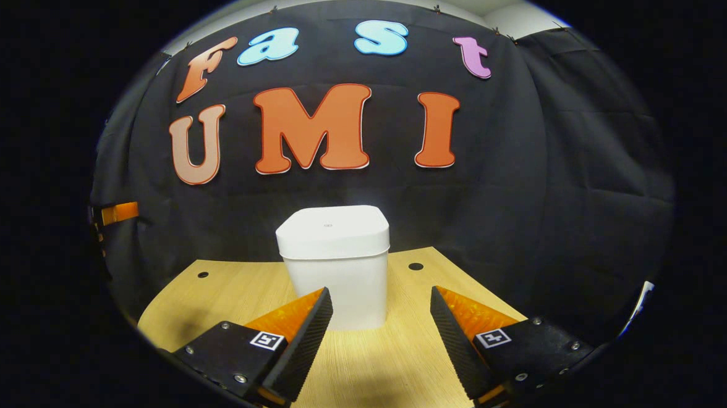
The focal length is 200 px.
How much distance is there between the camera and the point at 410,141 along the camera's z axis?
579mm

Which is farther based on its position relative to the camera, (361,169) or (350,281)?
(361,169)

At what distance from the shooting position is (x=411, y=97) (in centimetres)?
52.5

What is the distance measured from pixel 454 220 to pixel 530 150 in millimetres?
469

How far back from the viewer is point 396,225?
2.336 feet

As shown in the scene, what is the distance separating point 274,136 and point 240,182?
19.8 cm

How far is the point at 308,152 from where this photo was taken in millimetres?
537

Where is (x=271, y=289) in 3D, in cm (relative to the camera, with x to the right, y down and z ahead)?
(-29.0, 29.7, 51.5)

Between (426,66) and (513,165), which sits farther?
(513,165)

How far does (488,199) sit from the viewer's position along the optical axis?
713mm

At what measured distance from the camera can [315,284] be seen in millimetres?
305

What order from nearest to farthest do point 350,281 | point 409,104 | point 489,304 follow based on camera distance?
point 350,281, point 489,304, point 409,104

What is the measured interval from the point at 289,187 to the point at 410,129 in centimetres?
42.7

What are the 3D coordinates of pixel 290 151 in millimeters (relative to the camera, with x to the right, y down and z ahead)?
(-212, -172, 530)

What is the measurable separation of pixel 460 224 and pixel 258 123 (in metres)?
0.861

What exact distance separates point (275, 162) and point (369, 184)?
0.302 meters

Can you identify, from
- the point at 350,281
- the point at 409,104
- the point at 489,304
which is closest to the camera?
the point at 350,281

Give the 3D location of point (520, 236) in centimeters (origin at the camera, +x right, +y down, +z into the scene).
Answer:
(66.6, 15.9, 64.0)

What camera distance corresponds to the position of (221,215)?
1.878 feet

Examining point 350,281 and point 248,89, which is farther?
point 248,89

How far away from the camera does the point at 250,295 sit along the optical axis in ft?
1.525

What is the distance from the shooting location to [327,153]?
0.548m

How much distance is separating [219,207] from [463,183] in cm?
90.2
